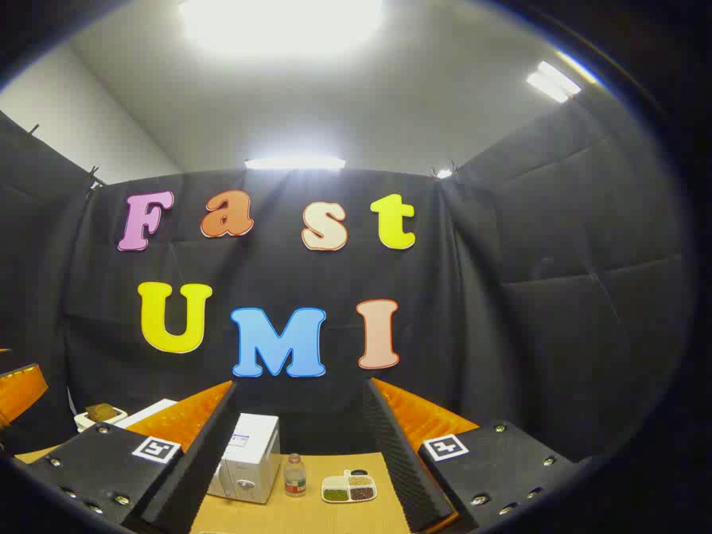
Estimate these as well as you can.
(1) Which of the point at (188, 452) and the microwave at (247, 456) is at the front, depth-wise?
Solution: the point at (188, 452)
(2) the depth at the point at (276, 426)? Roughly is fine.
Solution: 0.57 meters
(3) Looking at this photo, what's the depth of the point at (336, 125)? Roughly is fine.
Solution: 2.33 meters
